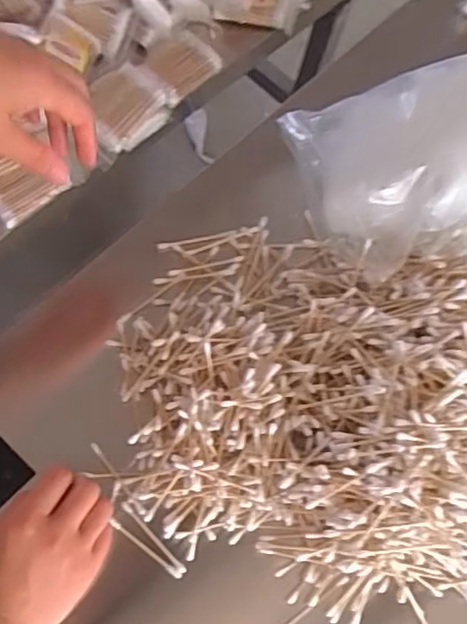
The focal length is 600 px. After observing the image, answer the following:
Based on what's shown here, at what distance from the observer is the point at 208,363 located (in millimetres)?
480

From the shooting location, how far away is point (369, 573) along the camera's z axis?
1.430ft

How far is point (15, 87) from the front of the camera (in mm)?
356

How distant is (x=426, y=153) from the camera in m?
0.564

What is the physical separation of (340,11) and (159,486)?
2.153ft

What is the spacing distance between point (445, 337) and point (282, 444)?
0.148m

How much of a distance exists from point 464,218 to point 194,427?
1.010 feet

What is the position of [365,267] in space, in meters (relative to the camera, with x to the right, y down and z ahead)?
(0.106, -0.028, 0.543)

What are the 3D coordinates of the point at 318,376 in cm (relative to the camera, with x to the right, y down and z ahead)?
(6.7, 6.0, 50.6)

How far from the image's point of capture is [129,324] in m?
0.517

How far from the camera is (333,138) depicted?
58.2 centimetres

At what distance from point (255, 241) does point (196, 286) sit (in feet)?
0.227

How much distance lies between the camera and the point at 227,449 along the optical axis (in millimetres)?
464

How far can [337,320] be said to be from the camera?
0.510 m

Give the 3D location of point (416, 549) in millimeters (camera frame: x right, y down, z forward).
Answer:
(130, 174, 426)

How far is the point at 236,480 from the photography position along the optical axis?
44.6 cm
